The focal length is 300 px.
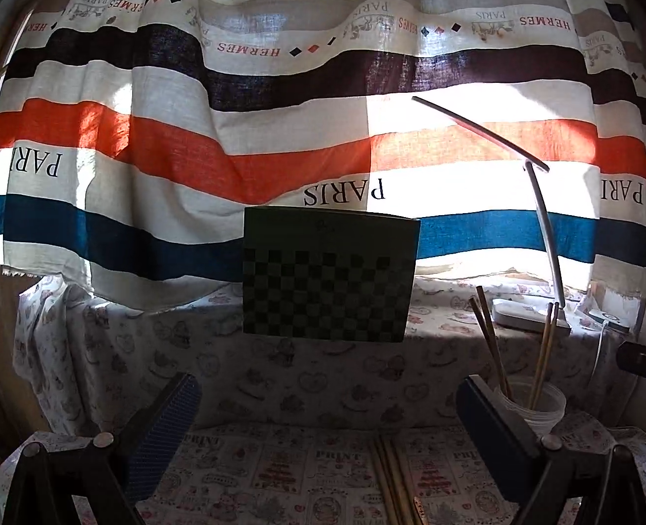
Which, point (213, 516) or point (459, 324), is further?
point (459, 324)

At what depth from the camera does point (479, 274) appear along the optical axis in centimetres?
44.3

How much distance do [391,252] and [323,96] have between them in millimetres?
199

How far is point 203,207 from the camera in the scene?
344mm

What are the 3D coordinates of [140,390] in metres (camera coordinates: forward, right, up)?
(0.351, -0.265, -0.179)

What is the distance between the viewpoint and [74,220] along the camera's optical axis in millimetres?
296

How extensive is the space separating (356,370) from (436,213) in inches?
10.24

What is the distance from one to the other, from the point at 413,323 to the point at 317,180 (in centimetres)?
23.0

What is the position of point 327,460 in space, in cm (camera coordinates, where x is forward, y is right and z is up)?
(29.8, 0.5, -22.9)

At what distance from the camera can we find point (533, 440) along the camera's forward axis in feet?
0.19

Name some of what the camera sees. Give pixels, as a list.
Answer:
- cup (540, 412)

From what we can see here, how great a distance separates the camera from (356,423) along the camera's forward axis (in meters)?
0.36

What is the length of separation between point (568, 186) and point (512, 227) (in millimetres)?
122

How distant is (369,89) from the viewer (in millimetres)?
339

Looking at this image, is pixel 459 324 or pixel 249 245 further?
pixel 459 324

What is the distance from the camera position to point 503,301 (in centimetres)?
42.0

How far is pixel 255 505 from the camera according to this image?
0.22 metres

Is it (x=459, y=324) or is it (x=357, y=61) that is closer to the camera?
(x=357, y=61)
